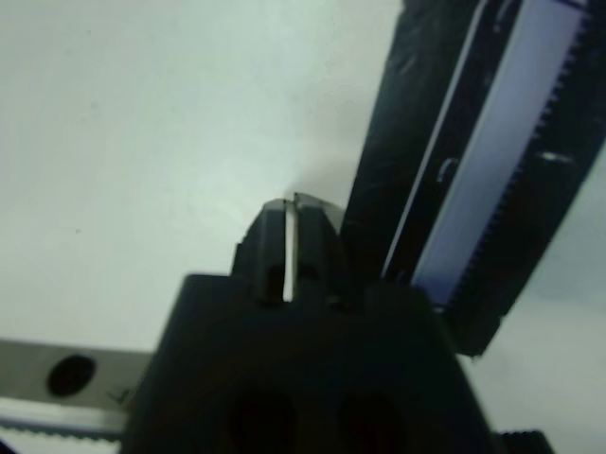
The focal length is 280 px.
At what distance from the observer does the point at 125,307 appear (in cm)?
17.4

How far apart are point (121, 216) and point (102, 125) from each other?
0.046 metres

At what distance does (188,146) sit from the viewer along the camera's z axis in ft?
0.401

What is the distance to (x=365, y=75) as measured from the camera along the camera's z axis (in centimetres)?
9.3

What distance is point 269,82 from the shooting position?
103 mm

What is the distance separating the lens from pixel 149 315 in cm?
17.0

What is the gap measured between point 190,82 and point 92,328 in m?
0.180

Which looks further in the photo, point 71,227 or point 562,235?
point 71,227

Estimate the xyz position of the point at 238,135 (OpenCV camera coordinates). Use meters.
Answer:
(-0.020, -0.038, 0.114)

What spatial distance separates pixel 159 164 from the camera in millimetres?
130

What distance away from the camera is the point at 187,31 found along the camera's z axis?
106mm

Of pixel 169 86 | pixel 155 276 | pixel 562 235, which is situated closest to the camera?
pixel 562 235

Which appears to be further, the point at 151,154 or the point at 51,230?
the point at 51,230

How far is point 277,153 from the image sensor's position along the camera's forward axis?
11.1 centimetres

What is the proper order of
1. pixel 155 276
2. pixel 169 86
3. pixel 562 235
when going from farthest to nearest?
pixel 155 276
pixel 169 86
pixel 562 235

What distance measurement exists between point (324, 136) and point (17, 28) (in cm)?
16.0

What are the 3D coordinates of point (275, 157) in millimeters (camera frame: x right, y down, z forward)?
(-5, -29, 112)

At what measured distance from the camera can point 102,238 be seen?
0.159 m

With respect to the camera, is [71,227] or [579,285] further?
[71,227]

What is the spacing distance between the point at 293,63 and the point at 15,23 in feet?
0.471

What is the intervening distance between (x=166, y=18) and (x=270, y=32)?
43mm

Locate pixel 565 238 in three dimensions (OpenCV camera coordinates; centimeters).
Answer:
(9.3, 0.3, 9.1)
